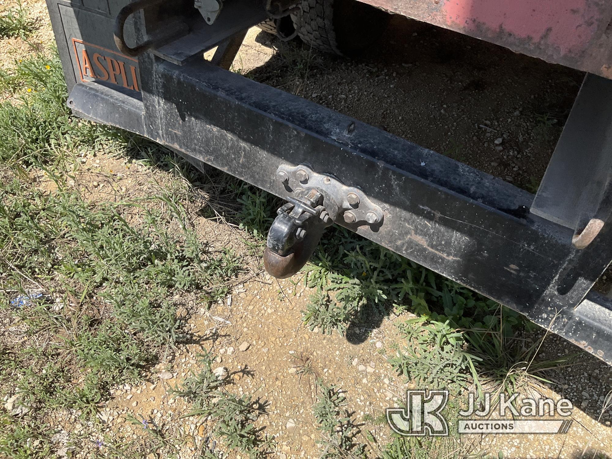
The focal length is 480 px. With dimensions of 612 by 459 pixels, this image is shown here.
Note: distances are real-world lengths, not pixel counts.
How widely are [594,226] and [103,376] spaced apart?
1.78 m

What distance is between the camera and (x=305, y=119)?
54.7 inches

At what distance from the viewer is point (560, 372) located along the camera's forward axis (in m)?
2.00

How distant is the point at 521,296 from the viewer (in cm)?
125

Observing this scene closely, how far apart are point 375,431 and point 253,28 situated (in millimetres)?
2977

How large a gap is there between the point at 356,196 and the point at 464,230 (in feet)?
1.01

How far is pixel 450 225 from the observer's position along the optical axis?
1.25m

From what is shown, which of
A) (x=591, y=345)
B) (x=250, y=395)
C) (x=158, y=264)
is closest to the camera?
(x=591, y=345)

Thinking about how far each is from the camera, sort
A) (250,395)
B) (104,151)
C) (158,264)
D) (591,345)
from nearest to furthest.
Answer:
(591,345) → (250,395) → (158,264) → (104,151)

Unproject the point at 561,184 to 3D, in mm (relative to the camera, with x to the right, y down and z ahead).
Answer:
(659, -115, 1239)

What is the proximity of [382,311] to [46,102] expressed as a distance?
233cm

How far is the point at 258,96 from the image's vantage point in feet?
4.80

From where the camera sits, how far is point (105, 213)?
2.40 m

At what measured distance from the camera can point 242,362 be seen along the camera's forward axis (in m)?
2.01

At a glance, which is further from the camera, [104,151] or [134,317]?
[104,151]

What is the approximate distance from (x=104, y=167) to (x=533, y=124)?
8.30ft

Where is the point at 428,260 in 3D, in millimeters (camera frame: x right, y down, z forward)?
(350, 89, 1369)

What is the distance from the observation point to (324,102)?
301 cm

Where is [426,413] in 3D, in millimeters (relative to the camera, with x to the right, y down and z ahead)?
(472, 719, 1881)

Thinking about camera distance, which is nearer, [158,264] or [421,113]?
[158,264]

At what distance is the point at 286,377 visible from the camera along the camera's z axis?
6.47 feet

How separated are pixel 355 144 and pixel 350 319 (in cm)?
103

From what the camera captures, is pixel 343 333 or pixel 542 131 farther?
pixel 542 131
